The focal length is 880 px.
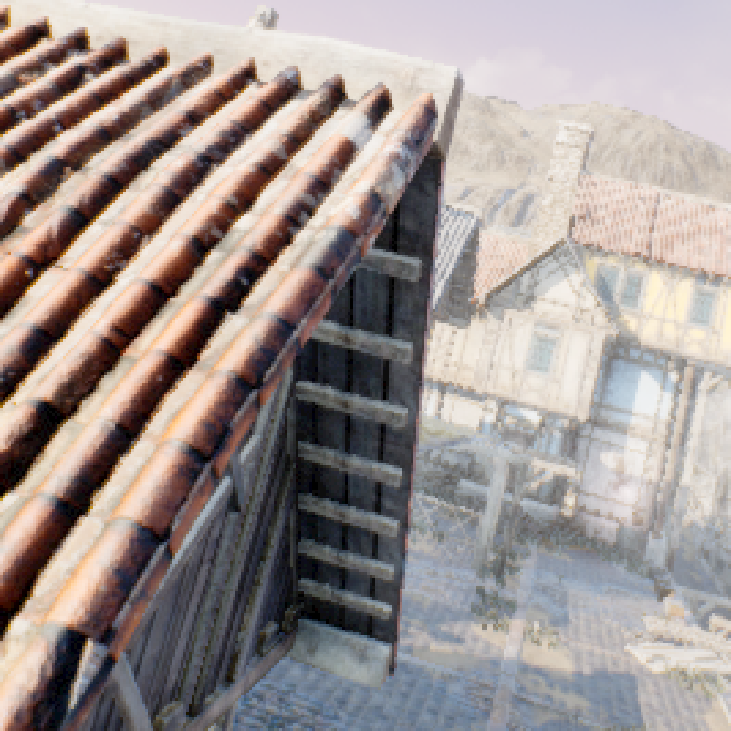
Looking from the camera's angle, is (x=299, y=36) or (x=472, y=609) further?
(x=472, y=609)

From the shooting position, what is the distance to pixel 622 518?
3107 centimetres

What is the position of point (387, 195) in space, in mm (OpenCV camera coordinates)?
(73, -556, 2793)

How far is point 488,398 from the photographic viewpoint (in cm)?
3151

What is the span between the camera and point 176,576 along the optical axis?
3870mm

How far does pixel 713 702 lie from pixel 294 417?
16.0 metres

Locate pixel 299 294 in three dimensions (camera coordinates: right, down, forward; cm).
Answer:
(-17, -21, 240)

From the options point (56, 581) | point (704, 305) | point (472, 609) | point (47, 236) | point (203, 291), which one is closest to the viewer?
point (56, 581)

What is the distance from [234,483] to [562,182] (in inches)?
1208

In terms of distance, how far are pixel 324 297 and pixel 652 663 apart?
18.6 metres

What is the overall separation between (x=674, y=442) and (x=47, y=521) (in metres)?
30.9

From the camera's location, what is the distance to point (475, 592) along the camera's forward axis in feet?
70.3

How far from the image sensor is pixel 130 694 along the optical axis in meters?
3.77

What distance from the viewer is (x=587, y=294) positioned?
30.6 metres

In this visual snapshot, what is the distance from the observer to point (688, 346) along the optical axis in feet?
98.6

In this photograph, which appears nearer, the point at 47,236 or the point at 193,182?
the point at 47,236

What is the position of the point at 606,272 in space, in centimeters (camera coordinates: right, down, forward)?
(863, -338, 3068)

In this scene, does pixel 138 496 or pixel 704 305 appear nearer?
pixel 138 496

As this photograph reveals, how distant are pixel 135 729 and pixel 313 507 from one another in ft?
5.31

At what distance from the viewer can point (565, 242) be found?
100.0 feet

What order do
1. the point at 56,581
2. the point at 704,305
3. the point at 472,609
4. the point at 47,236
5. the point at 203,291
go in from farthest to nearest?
1. the point at 704,305
2. the point at 472,609
3. the point at 47,236
4. the point at 203,291
5. the point at 56,581

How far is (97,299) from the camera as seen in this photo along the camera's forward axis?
2439 millimetres

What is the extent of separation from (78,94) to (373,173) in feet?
4.05
